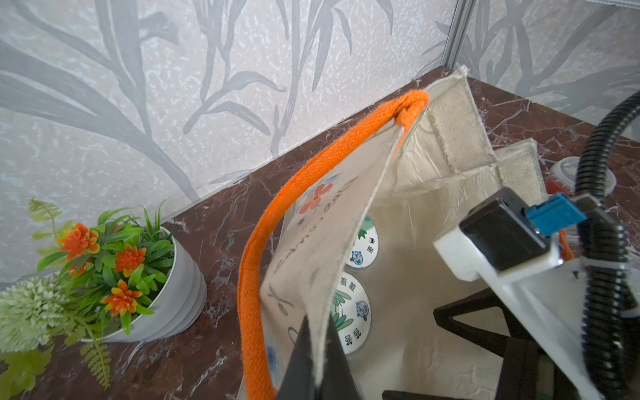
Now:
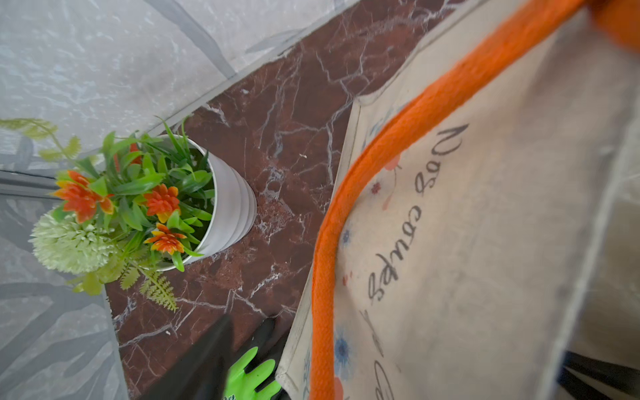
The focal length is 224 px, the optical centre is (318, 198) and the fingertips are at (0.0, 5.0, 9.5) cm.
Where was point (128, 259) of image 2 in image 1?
[78, 319]
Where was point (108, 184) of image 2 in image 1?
[99, 235]
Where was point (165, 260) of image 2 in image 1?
[113, 326]
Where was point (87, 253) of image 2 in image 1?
[35, 320]
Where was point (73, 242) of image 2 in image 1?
[26, 309]
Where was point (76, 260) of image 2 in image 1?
[19, 328]
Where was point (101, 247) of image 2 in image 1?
[51, 315]
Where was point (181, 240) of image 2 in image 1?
[136, 298]
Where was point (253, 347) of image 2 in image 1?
out of view
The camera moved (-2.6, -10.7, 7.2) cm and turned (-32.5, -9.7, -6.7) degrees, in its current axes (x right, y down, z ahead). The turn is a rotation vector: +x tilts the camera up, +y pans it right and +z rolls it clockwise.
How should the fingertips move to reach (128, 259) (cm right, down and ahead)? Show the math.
Match in image 1: (78, 319)
Lens distortion: small
Corrected for the turn = (78, 319) rotated by (32.5, 9.7, 6.7) degrees = (159, 155)
Shift in y = 155 - 259 = -104 px
Pixels from centre = 155 - 198 = -43 px
Depth = (focal length · move down - pixels from centre · move ahead) / shift = (224 · (-10.7) - (-43) · 7.2) / (-104) = (-2396.8 - (-309.6)) / (-104) = -2087.2 / (-104) = 20.1 cm
Right of the camera ≈ -17.1 cm
Down from the camera ≈ 5.1 cm
Offset = (right, down, depth) - fingertips = (-17.1, 5.1, 20.1) - (0.0, 5.0, 9.5) = (-17.1, 0.1, 10.6) cm
Is that point where the fingertips would close? no
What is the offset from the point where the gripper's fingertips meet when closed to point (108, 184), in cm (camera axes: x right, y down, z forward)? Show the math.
Match in image 1: (99, 235)
Lens distortion: small
Corrected for the turn = (99, 235) rotated by (32.5, 9.7, 6.7) degrees = (151, 82)
Shift in y = 82 - 184 = -102 px
Pixels from centre = 82 - 198 = -116 px
Depth = (focal length · move down - pixels from centre · move ahead) / shift = (224 · (-10.7) - (-116) · 7.2) / (-102) = (-2396.8 - (-835.2)) / (-102) = -1561.6 / (-102) = 15.3 cm
Right of the camera = (x - centre x) · depth / focal length = (108 - 318) · 15.3 / 224 = -14.3 cm
Down from the camera = (y - centre y) · depth / focal length = (184 - 198) · 15.3 / 224 = -1.0 cm
Offset = (right, down, depth) - fingertips = (-14.3, -1.0, 15.3) - (0.0, 5.0, 9.5) = (-14.3, -6.0, 5.8) cm
Is that point where the fingertips would close? no
